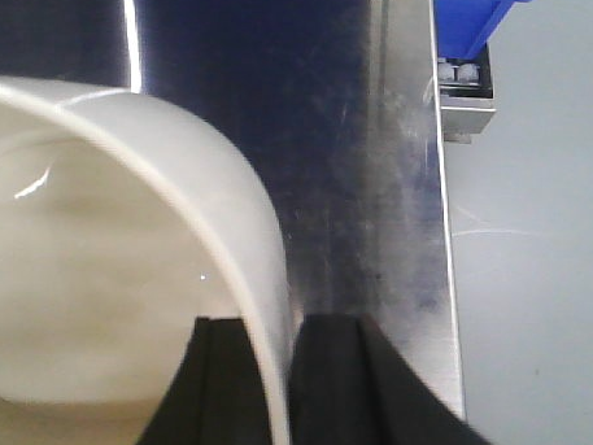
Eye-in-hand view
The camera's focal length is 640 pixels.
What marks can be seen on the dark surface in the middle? It has a glossy, streaky look with small specks and pale, hazy reflections.
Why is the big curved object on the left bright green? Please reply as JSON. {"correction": "The big curved object on the left is not bright green; it is a cream or off-white colour."}
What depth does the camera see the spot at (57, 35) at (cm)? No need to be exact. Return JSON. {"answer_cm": 33}
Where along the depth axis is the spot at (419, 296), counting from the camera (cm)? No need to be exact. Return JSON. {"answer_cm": 28}
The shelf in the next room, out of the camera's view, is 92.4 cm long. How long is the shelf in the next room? 92.4 cm
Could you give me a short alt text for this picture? Pale curved object over a dark shiny surface
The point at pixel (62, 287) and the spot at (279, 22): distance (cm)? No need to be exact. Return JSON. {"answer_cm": 20}
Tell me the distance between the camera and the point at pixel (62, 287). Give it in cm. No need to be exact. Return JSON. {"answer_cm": 18}
